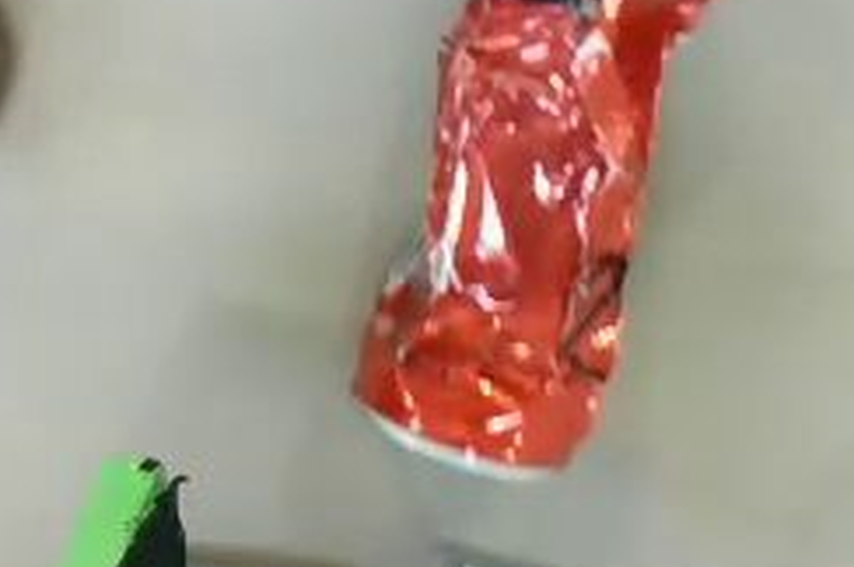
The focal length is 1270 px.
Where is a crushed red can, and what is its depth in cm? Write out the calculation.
Location: (537, 166)
Edge pixels: (436, 127), (645, 186)
Span in the image = sqrt((645 - 436)**2 + (186 - 127)**2) = 217 px
Real span ~ 4.4 cm
Distance = focal length * real span / span in the image = 1270 * 4.4 / 217 = 25.8 cm
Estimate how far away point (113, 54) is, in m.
0.282
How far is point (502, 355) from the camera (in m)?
0.254
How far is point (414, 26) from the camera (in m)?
0.287
